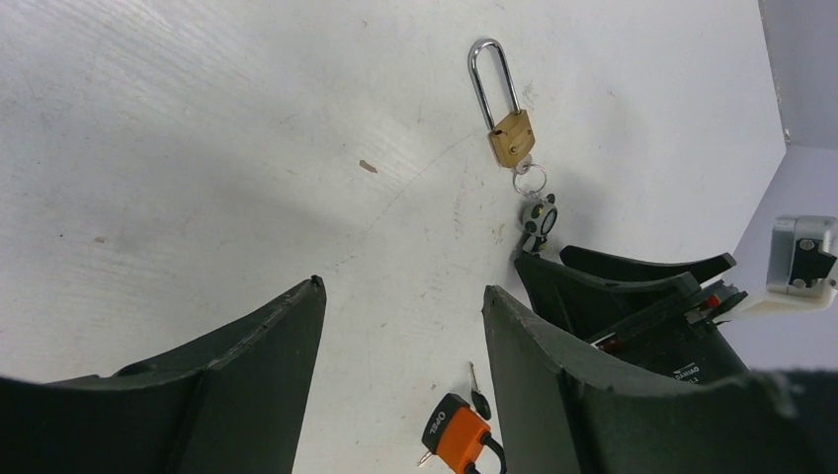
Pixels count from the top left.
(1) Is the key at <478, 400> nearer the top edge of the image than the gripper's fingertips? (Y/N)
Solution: N
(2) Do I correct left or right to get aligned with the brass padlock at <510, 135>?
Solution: right
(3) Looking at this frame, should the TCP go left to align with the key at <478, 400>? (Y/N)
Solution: N
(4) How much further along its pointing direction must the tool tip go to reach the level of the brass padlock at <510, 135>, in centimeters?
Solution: 14.7
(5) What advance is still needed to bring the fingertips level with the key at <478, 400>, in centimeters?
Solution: 4.4
